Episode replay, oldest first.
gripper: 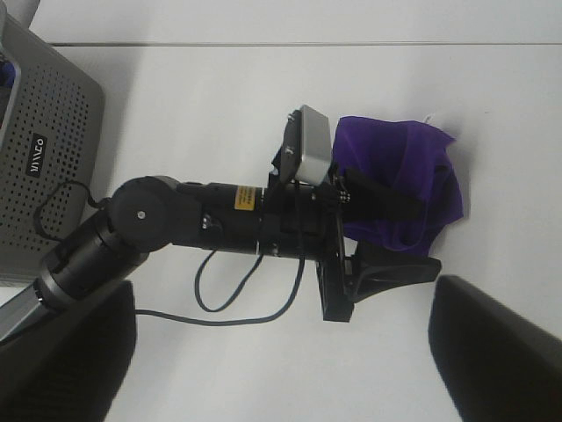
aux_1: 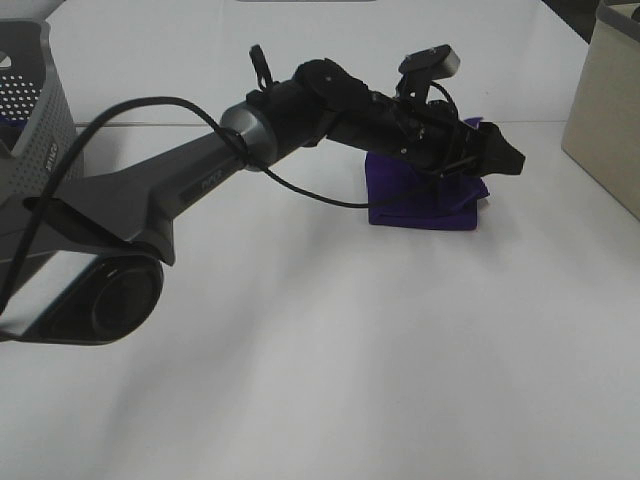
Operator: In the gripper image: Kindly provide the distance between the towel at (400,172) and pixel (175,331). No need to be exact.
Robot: I get 33 centimetres.
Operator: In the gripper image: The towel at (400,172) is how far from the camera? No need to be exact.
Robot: Looks like 48 centimetres.
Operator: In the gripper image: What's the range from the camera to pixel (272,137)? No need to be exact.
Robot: It's 59 centimetres away.
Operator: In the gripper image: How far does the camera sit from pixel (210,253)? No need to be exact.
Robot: Estimated at 56 centimetres.
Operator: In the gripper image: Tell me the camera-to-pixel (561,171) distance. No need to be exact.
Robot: About 45 centimetres from the camera.
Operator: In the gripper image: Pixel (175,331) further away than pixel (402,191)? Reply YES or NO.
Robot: YES
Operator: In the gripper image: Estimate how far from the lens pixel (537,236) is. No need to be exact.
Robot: About 44 centimetres from the camera.
